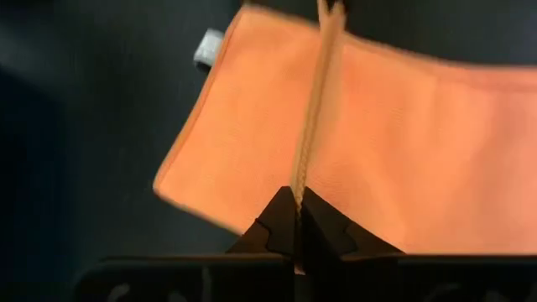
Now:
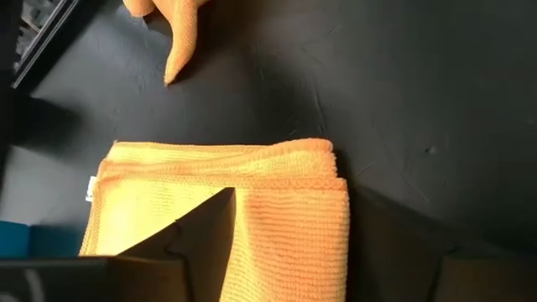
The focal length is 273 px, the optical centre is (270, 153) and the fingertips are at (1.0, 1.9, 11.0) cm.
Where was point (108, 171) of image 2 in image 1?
[240, 35]
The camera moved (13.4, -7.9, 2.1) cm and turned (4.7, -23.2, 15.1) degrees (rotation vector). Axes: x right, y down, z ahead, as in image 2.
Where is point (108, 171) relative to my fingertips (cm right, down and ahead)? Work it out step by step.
Same point in image 1: (240, 35)
Lens distortion: small
With the camera's turn undone = (240, 35) rotated by (-4.7, 23.2, -15.1) degrees = (324, 56)
Disparity in x = 324 - 108 = 216 px
Pixels from centre = 324 - 270 = 54 px
Depth = (focal length · move right - pixels from centre · move ahead) / disparity = (273 · 13.4 - 54 · 2.1) / 216 = (3658.2 - 113.4) / 216 = 3544.8 / 216 = 16.4 cm
Right of the camera ≈ -9.9 cm
Down from the camera ≈ 1.1 cm
From the fingertips = (right, down, depth) - fingertips = (-9.9, 1.1, 16.4) - (1.0, 1.9, 11.0) = (-10.9, -0.8, 5.4) cm
Between the fingers? no
